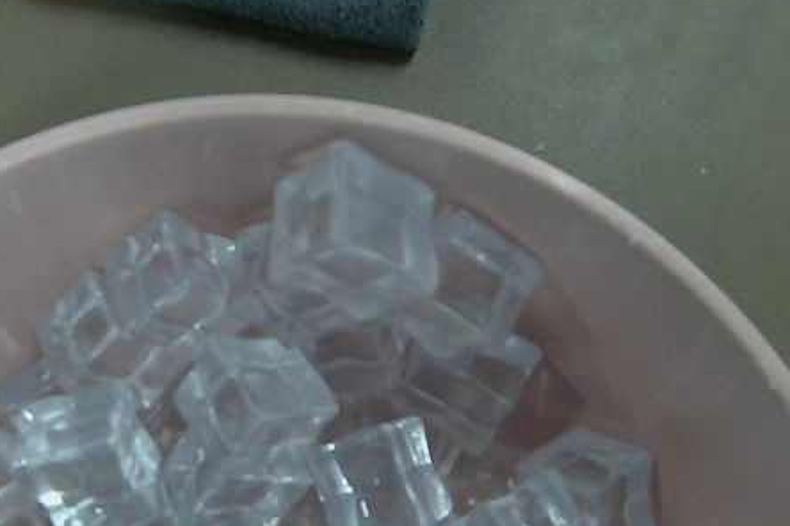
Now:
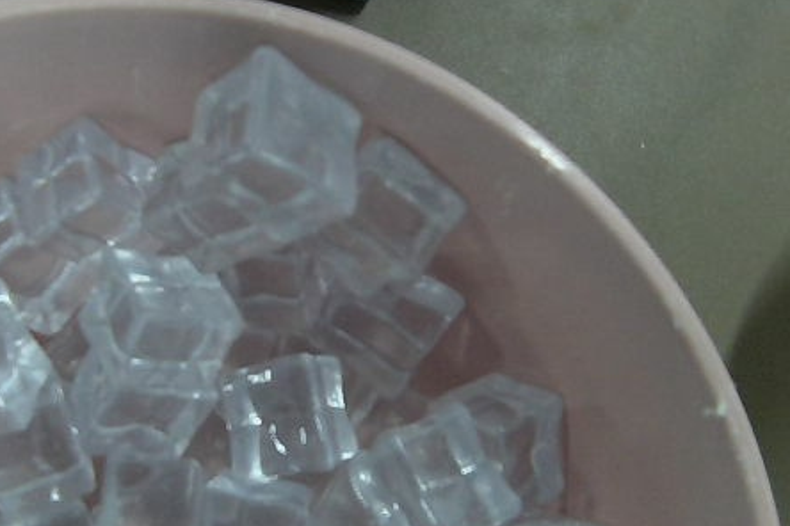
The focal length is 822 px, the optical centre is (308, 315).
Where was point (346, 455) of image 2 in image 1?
[438, 517]
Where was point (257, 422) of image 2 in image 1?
[348, 490]
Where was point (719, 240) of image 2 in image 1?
[789, 260]
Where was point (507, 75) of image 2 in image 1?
[561, 110]
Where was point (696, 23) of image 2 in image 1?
[748, 42]
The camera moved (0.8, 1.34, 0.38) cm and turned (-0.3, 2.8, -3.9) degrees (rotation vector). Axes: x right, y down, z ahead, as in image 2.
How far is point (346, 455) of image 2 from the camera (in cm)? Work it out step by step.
In image 1: (438, 517)
Lens distortion: small
Without the rotation = (438, 517) rotated by (0.3, -2.8, 3.9) degrees = (383, 518)
Shift in y = 518 − 455 = 63 px
Pixels from centre = 518 − 315 = 203 px
Depth = (focal length × move down − pixels from centre × move ahead) / shift = (822 × 1.34 − 203 × 0.38) / 63 = (1101.48 − 77.14) / 63 = 1024.34 / 63 = 16.3 cm
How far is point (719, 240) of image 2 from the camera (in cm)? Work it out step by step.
In image 1: (789, 260)
Lens distortion: small
Without the rotation = (789, 260) rotated by (0.3, -2.8, 3.9) degrees = (739, 288)
Shift in y = 288 − 240 = 48 px
Pixels from centre = 288 − 315 = -27 px
Depth = (focal length × move down − pixels from centre × move ahead) / shift = (822 × 1.34 − (-27) × 0.38) / 48 = (1101.48 − (-10.26)) / 48 = 1111.74 / 48 = 23.2 cm
